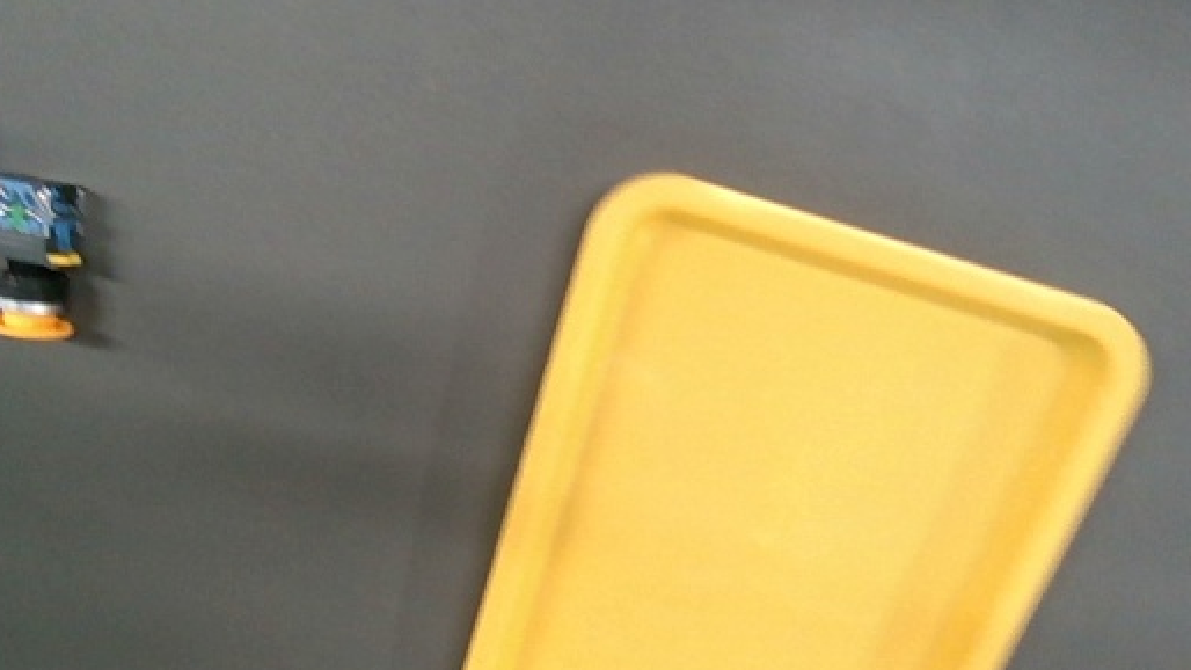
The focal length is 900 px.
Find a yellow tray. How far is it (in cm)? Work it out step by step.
Location: (821, 446)
Edge pixels: (524, 450), (1035, 604)
Span in the image = √((1035 - 524)² + (604 - 450)²) = 534 px
Physical span ≈ 27.0 cm
Distance from the camera = focal length · physical span / span in the image = 900 · 27.0 / 534 = 45.5 cm
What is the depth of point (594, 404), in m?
0.459
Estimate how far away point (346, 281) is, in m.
0.456
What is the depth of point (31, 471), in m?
0.509
